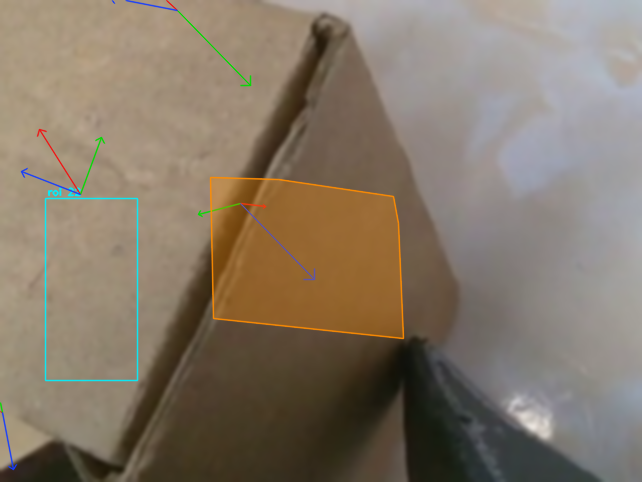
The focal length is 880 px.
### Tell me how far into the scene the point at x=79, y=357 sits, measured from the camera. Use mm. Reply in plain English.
The image puts the point at x=79, y=357 at a depth of 83 millimetres.

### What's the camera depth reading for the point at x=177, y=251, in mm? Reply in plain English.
The point at x=177, y=251 sits 84 millimetres from the camera.

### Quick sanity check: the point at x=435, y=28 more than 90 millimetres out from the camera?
yep

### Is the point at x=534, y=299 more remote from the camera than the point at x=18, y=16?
yep

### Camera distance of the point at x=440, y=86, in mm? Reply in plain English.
The point at x=440, y=86 appears at a camera distance of 183 millimetres.

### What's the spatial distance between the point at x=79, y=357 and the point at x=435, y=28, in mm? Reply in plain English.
The point at x=79, y=357 and the point at x=435, y=28 sit about 128 millimetres from each other.

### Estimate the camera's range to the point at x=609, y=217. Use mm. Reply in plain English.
The distance from the camera to the point at x=609, y=217 is 165 millimetres.

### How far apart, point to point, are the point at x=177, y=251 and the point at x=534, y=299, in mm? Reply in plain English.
The point at x=177, y=251 and the point at x=534, y=299 sit about 98 millimetres from each other.

